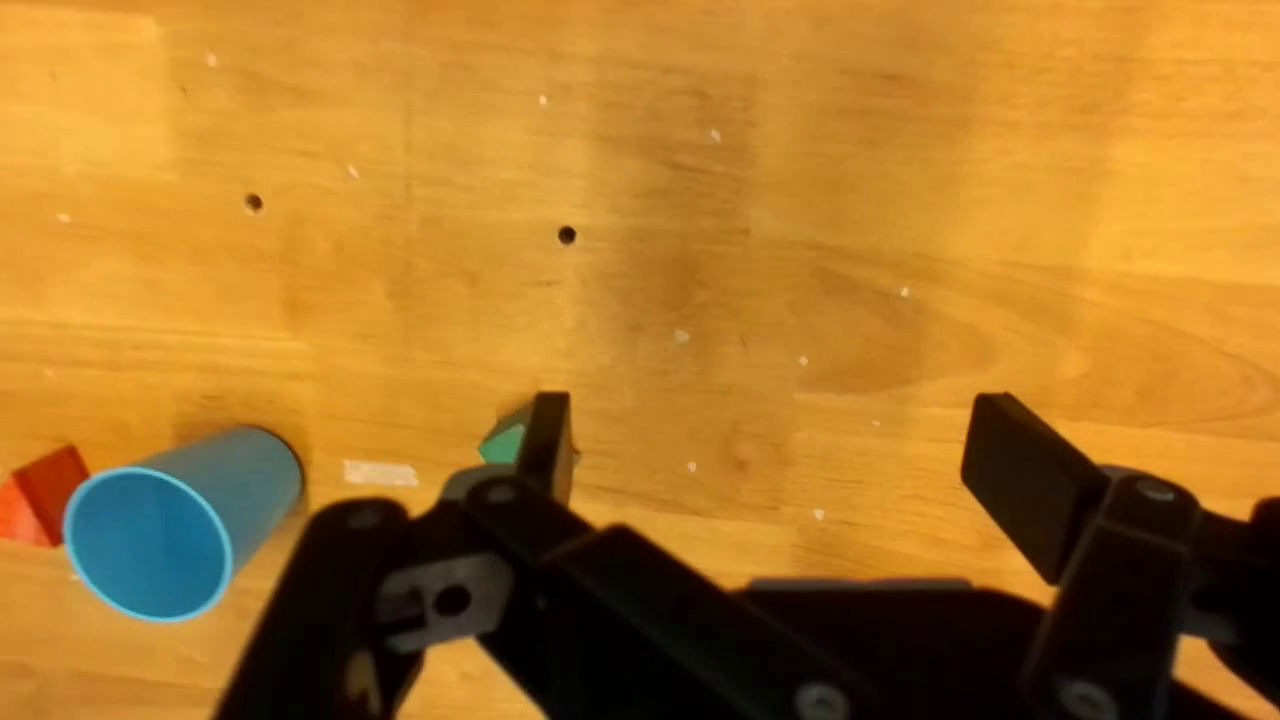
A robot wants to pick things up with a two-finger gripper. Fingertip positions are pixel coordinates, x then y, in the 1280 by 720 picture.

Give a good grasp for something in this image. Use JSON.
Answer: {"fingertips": [[124, 442], [248, 594]]}

